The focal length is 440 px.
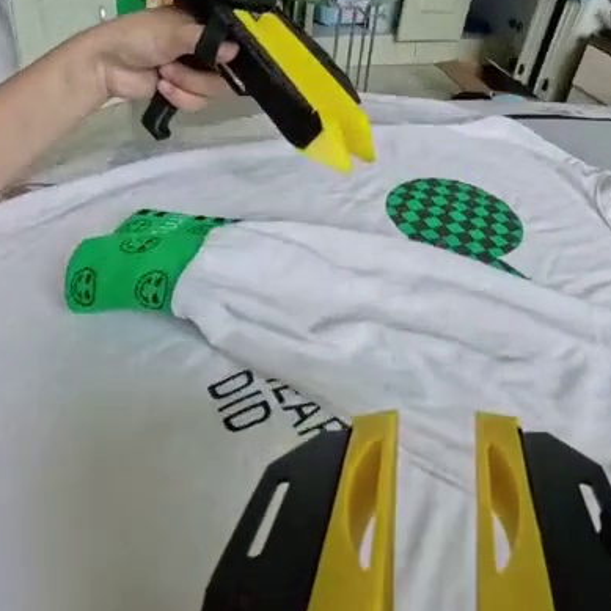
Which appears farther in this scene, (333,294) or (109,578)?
(333,294)

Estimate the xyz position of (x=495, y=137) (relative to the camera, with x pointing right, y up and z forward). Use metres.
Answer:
(0.213, 0.214, 0.498)

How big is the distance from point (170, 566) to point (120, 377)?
0.117 m

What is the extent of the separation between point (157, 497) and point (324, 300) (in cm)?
15.0

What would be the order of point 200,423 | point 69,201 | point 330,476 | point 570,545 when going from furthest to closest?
point 69,201 → point 200,423 → point 330,476 → point 570,545

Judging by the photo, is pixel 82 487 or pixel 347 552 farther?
pixel 82 487

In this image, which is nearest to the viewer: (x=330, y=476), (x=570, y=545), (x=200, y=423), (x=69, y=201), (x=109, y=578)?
(x=570, y=545)

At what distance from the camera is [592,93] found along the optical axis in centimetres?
138.6

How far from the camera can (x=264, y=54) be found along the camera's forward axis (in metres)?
0.243

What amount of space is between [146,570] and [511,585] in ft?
0.596

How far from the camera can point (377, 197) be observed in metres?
0.389

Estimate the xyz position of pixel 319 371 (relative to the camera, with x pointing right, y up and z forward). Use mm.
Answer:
(8, -37, 252)

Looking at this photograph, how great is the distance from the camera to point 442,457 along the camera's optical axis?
215 millimetres

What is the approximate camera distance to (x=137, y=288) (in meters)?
0.272

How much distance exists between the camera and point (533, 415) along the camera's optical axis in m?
0.230

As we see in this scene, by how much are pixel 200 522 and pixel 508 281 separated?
25.3 cm

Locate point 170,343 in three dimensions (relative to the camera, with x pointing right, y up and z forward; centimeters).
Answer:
(-8.4, -2.0, 27.7)

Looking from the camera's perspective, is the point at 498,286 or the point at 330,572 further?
the point at 498,286

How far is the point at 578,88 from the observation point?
144.1 centimetres

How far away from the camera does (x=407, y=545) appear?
18.5 cm

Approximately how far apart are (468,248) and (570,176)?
0.722ft

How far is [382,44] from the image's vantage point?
2043mm
